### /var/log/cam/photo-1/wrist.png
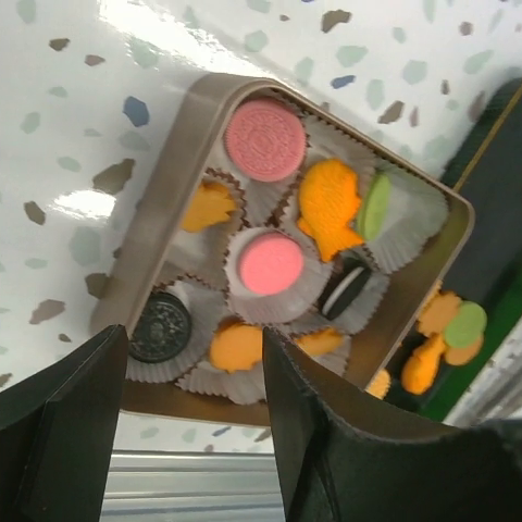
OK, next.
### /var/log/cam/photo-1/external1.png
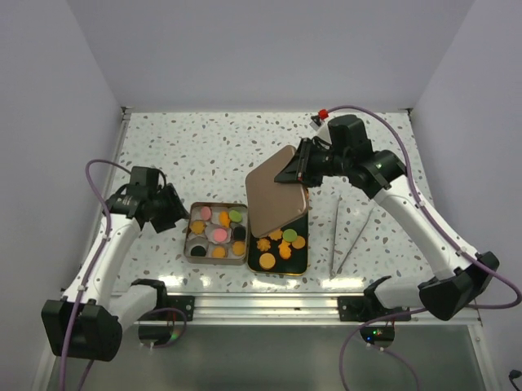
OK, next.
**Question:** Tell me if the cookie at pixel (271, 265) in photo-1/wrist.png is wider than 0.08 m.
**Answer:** no

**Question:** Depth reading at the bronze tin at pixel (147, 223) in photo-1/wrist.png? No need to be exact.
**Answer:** 0.22 m or so.

